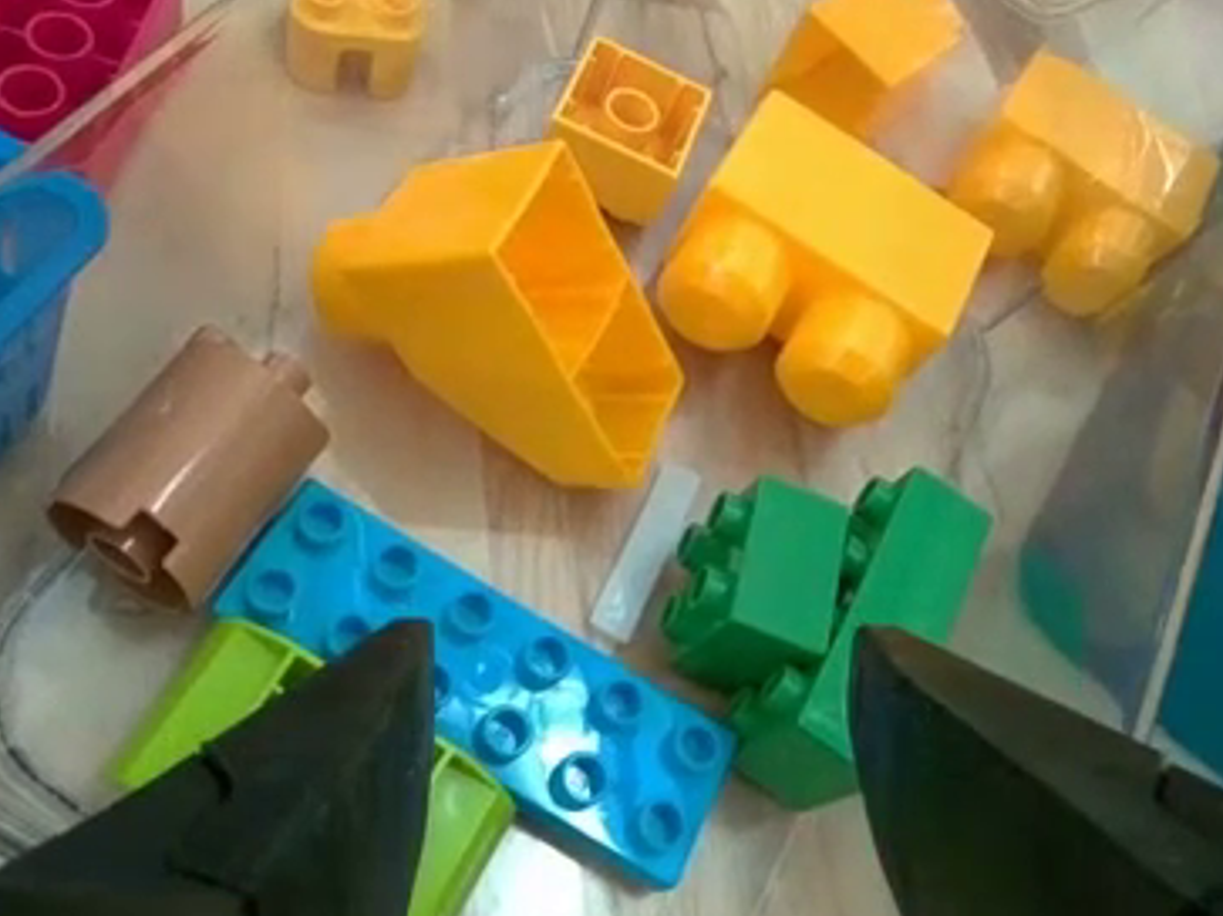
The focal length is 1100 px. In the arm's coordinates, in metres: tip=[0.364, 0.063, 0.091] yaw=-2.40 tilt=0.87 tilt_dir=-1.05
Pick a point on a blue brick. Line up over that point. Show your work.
Blue brick: pixel (604, 756)
Spot straight below the gripper: (474, 828)
Error right in the image: about 0.025 m
Error up in the image: about 0.015 m
Image right, in the arm's axes = (cos(yaw), sin(yaw)) = (cos(-2.40), sin(-2.40)) = (-0.737, -0.675)
Image up, in the arm's axes = (-sin(yaw), cos(yaw)) = (0.675, -0.737)
Move = error right * image right + error up * image up = 0.025 * (-0.737, -0.675) + 0.015 * (0.675, -0.737) = (-0.008, -0.028) m
Target = tip + move = (0.364, 0.063) + (-0.008, -0.028) = (0.356, 0.035) m
Length of the move = sqrt((-0.008)^2 + (-0.028)^2) = 0.029 m
Lined up before the move (within 0.02 m)? 0.029 >= 0.02, so no
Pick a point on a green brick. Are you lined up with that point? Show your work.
Green brick: pixel (749, 614)
Spot straight below the gripper: (474, 828)
Error right in the image: about 0.046 m
Error up in the image: about 0.037 m
Image right, in the arm's axes = (cos(yaw), sin(yaw)) = (cos(-2.40), sin(-2.40)) = (-0.737, -0.675)
Image up, in the arm's axes = (-sin(yaw), cos(yaw)) = (0.675, -0.737)
Move = error right * image right + error up * image up = 0.046 * (-0.737, -0.675) + 0.037 * (0.675, -0.737) = (-0.009, -0.058) m
Target = tip + move = (0.364, 0.063) + (-0.009, -0.058) = (0.355, 0.005) m
Length of the move = sqrt((-0.009)^2 + (-0.058)^2) = 0.059 m
Lined up (within 0.02 m)? 0.059 >= 0.02, so no
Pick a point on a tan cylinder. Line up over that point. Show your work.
Tan cylinder: pixel (186, 476)
Spot straight below the gripper: (474, 828)
Error right in the image: about -0.054 m
Error up in the image: about 0.051 m
Image right, in the arm's axes = (cos(yaw), sin(yaw)) = (cos(-2.40), sin(-2.40)) = (-0.737, -0.675)
Image up, in the arm's axes = (-sin(yaw), cos(yaw)) = (0.675, -0.737)
Move = error right * image right + error up * image up = -0.054 * (-0.737, -0.675) + 0.051 * (0.675, -0.737) = (0.074, -0.001) m
Target = tip + move = (0.364, 0.063) + (0.074, -0.001) = (0.438, 0.062) m
Length of the move = sqrt(0.074^2 + (-0.001)^2) = 0.074 m
Lined up before the move (within 0.02 m)? 0.074 >= 0.02, so no
